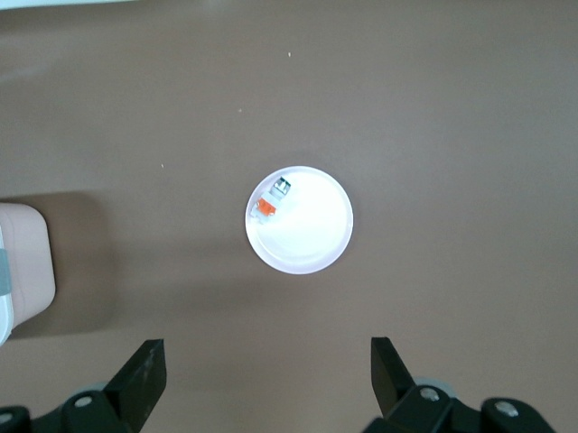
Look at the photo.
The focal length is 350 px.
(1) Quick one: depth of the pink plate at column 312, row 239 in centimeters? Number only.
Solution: 61.8
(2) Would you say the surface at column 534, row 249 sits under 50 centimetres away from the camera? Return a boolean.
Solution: False
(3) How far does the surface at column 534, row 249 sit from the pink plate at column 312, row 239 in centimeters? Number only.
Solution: 39.4
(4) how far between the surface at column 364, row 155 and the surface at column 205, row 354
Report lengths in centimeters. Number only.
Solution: 45.8
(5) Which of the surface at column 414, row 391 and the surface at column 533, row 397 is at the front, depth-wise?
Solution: surface at column 414, row 391
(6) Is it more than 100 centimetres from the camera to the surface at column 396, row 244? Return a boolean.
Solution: False
